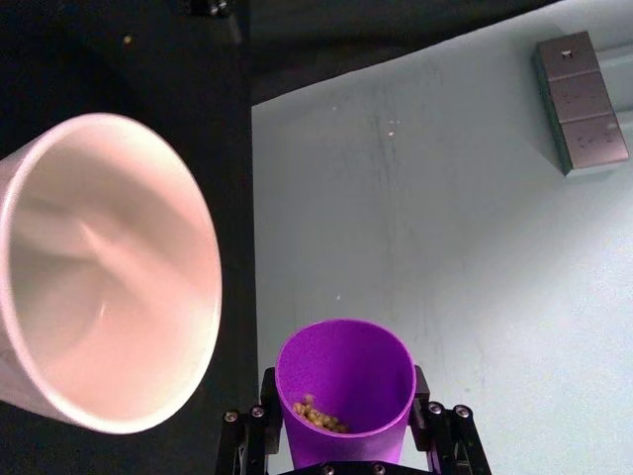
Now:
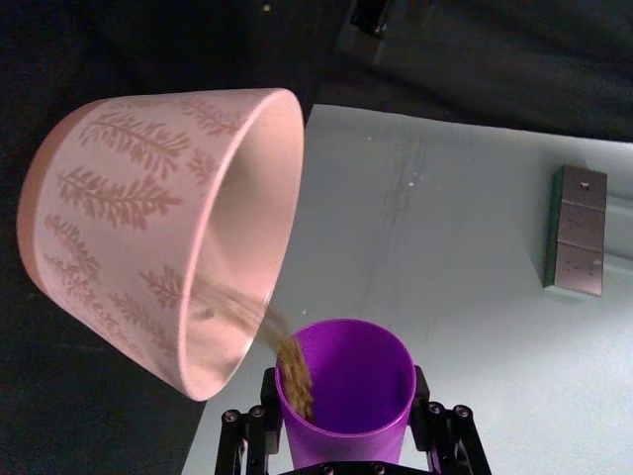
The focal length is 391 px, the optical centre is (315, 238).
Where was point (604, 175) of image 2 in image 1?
[585, 33]
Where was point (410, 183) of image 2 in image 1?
[390, 133]
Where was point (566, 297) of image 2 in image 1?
[593, 174]
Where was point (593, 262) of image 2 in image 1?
[607, 127]
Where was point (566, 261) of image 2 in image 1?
[577, 139]
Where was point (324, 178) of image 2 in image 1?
[308, 164]
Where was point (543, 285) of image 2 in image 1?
[563, 173]
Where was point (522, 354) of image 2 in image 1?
[569, 250]
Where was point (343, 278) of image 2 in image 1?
[362, 250]
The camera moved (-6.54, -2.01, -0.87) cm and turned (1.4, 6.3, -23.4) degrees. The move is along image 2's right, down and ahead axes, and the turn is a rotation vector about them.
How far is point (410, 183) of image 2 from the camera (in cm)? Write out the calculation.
Same point in image 1: (390, 133)
Lens distortion: small
Corrected for the turn = (390, 133) rotated by (-1.4, -6.3, 23.4) degrees = (380, 174)
Disparity in x = 380 - 410 = -30 px
Pixels from centre = 380 - 315 = 65 px
Depth = (focal length * move right - pixels from centre * move ahead) / disparity = (391 * (-6.54) - 65 * (-0.87)) / (-30) = (-2557.14 - (-56.55)) / (-30) = -2500.59 / (-30) = 83.4 cm
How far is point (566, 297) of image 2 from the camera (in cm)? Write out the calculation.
Same point in image 1: (593, 174)
Lens distortion: small
Corrected for the turn = (593, 174) rotated by (-1.4, -6.3, 23.4) degrees = (534, 287)
Disparity in x = 534 - 566 = -32 px
Pixels from centre = 534 - 315 = 219 px
Depth = (focal length * move right - pixels from centre * move ahead) / disparity = (391 * (-6.54) - 219 * (-0.87)) / (-32) = (-2557.14 - (-190.53)) / (-32) = -2366.61 / (-32) = 74.0 cm
